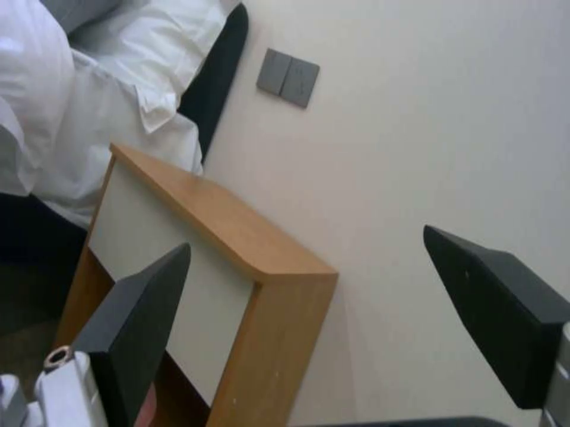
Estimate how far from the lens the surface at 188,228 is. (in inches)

I'd say 17.3 in.

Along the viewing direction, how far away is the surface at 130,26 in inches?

The depth is 27.3 in.

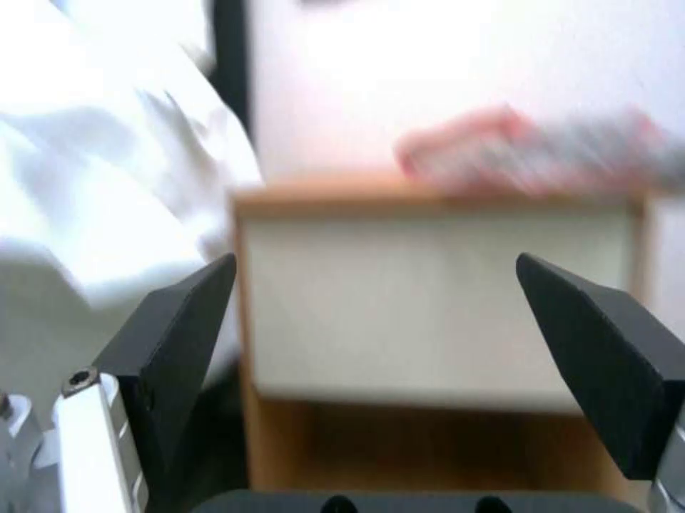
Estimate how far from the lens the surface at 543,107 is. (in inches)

I'd say 23.2 in.

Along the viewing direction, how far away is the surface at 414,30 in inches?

The depth is 23.7 in.

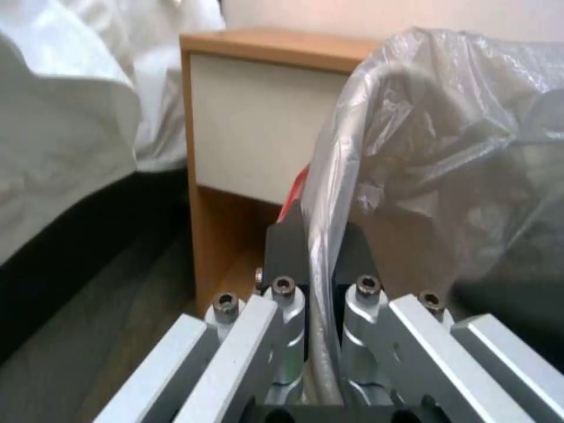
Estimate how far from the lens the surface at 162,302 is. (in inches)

I'd say 25.5 in.

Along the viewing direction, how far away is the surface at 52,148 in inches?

The depth is 10.3 in.

